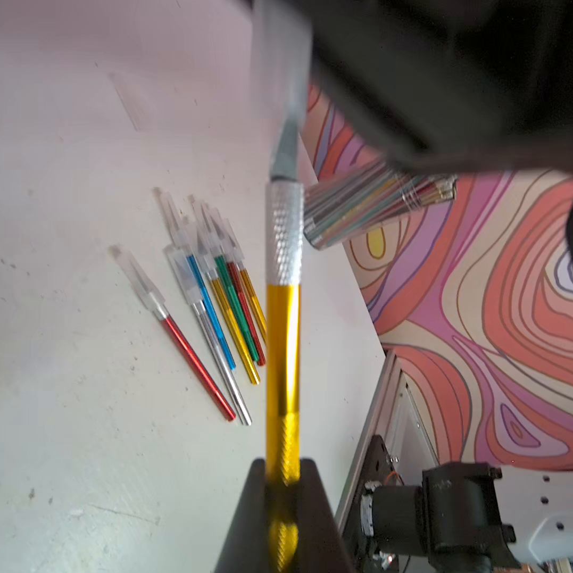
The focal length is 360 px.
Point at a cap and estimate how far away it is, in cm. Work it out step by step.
Location: (150, 296)
Endpoints: (120, 253), (165, 318)
Span in pixels = √((165 - 120)² + (318 - 253)²) = 79 px
Real span ≈ 5.0 cm
Depth = focal length × real span / span in pixels = 360 × 5.0 / 79 = 22.8 cm
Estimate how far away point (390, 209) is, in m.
0.433
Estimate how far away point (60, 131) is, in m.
0.224
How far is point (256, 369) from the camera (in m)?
0.315
